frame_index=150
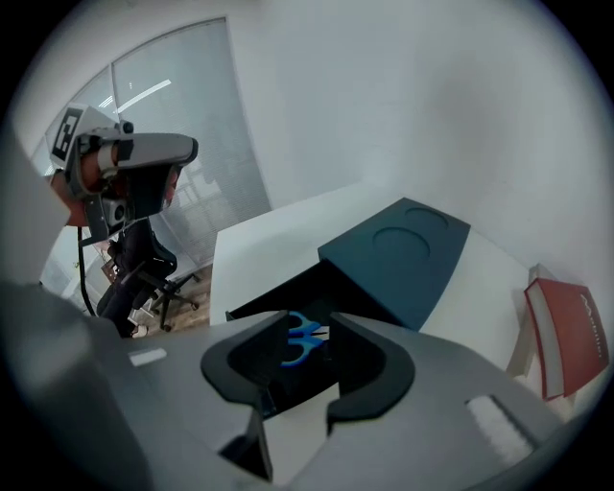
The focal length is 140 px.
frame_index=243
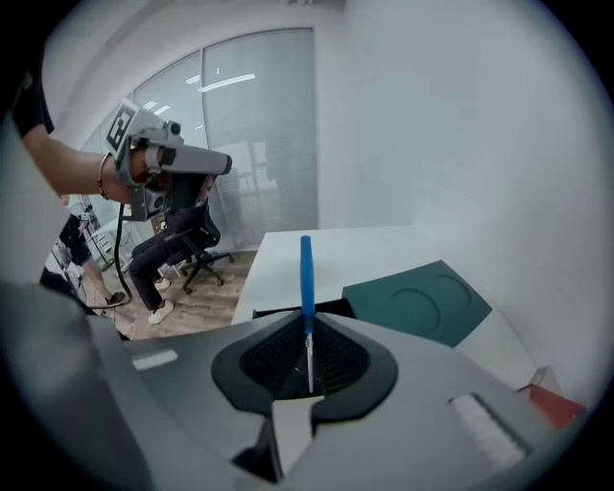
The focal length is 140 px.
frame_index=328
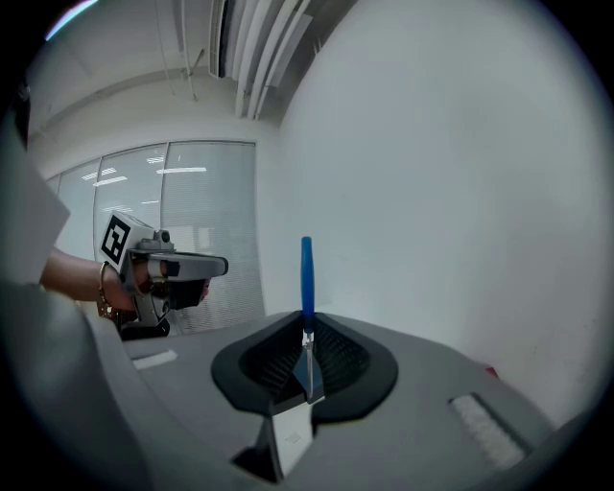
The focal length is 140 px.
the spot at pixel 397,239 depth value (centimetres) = 42.6
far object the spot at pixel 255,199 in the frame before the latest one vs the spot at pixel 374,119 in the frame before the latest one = spot at pixel 255,199 in the frame before the latest one
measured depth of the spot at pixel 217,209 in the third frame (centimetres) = 138.8
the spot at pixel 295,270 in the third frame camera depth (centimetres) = 134.0
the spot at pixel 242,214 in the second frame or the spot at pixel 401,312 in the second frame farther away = spot at pixel 242,214 in the second frame
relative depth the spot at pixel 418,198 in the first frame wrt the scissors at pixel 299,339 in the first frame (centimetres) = 22.9
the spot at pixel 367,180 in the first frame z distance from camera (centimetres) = 55.5
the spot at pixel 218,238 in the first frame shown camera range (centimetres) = 40.7
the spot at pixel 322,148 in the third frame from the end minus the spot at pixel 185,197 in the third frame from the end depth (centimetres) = -32.9
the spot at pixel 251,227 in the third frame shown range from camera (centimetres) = 154.0
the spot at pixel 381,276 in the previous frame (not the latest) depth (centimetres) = 32.4
